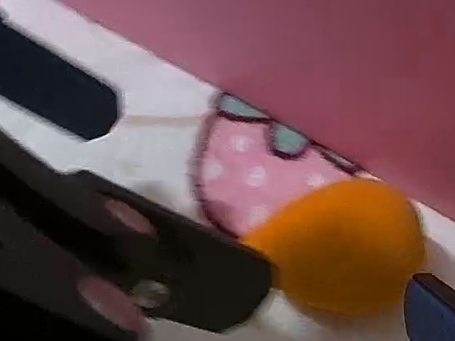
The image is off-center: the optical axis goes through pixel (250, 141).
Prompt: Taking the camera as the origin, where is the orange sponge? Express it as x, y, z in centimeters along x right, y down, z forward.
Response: 2.5, 2.9, 16.5

